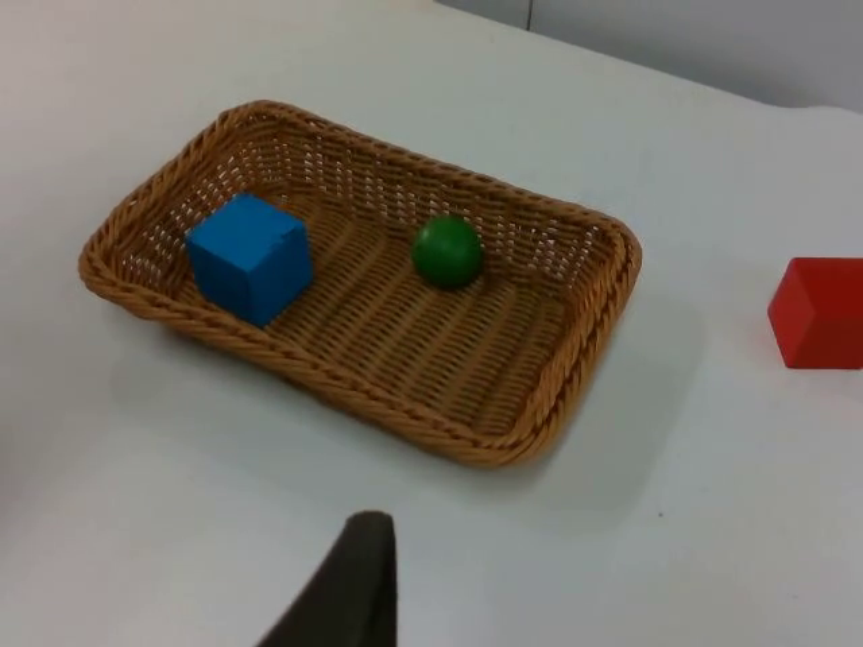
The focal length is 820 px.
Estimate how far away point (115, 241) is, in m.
0.487
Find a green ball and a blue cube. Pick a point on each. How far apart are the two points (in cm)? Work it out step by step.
Green ball: pixel (448, 250), depth ≈ 50.6 cm
Blue cube: pixel (250, 259), depth ≈ 46.7 cm
Gap across the image ≈ 11.4 cm
Depth gap = 50.6 - 46.7 = 3.9 cm
Distance = √(gap across the image² + depth gap²) = √(11.4² + 3.9²) = 12.0 cm
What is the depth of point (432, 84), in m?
0.709
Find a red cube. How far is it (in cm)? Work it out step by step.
Pixel: (816, 306)
Edge pixels: (815, 258), (815, 367)
Span in the image = 367 - 258 = 109 px
True span ≈ 6.6 cm
Distance from the camera = focal length × true span / span in the image = 820 × 6.6 / 109 = 49.7 cm
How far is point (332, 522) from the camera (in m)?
0.427
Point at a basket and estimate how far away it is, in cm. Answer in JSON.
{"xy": [475, 371], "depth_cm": 48.2}
